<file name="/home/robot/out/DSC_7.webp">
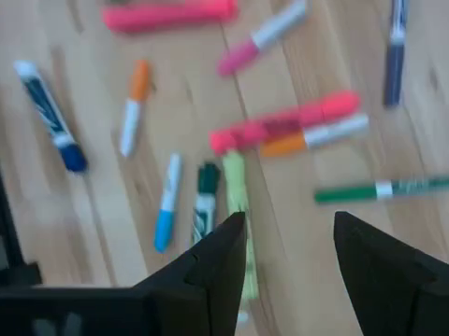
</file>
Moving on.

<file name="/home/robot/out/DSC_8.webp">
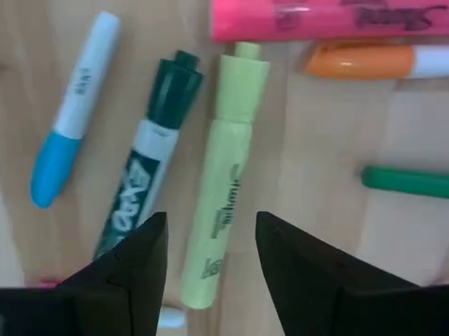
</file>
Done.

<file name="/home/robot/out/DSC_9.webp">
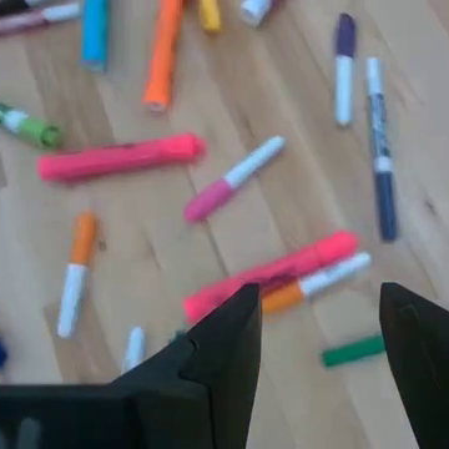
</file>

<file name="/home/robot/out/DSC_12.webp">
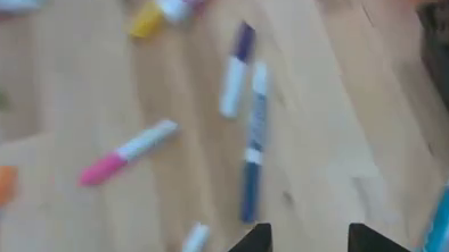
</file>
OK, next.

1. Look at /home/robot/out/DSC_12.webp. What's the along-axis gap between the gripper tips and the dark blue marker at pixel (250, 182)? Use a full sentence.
Only counting the approach direction, the dark blue marker at pixel (250, 182) is forward of the fingertip plane by 17.0 cm.
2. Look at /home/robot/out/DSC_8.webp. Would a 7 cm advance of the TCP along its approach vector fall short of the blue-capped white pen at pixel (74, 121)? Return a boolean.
False
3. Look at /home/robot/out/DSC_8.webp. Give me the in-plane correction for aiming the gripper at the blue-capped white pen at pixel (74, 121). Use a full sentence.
The alignment correction needed for the blue-capped white pen at pixel (74, 121) in the gripper frame is 5.5 cm left and 3.0 cm up.
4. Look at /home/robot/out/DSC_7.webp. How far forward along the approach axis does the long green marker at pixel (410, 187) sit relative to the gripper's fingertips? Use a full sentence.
The approach depth from the fingertips to the long green marker at pixel (410, 187) is about 11.3 cm.
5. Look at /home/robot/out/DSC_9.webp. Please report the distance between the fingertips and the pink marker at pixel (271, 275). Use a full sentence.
The distance separating the pink marker at pixel (271, 275) from the fingertips is 15.6 cm.
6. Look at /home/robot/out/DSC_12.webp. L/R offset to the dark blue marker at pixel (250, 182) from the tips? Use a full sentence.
Lining my fingers up with the dark blue marker at pixel (250, 182) takes a sideways move of 3.0 cm left.
